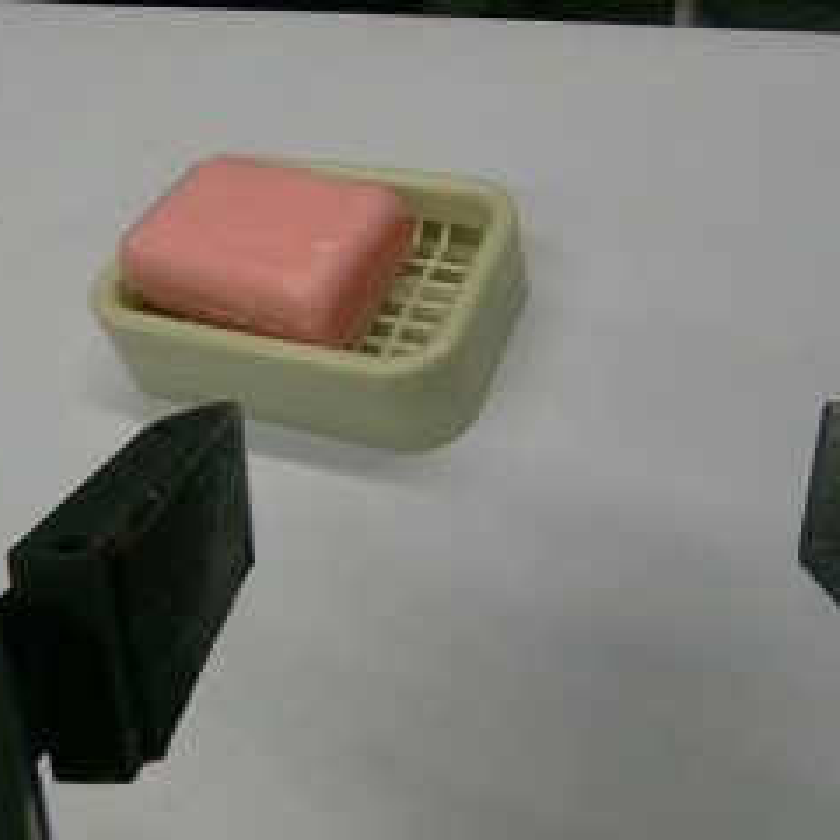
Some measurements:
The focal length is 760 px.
(1) What is the length of the pink soap bar at its widest or tallest, whichever is longer? Round it. Don't use digits.
Solution: eight centimetres
(2) If I'm looking through this camera, how far away is the cream soap dish? Round it. Don't use digits.
Solution: twenty-one centimetres
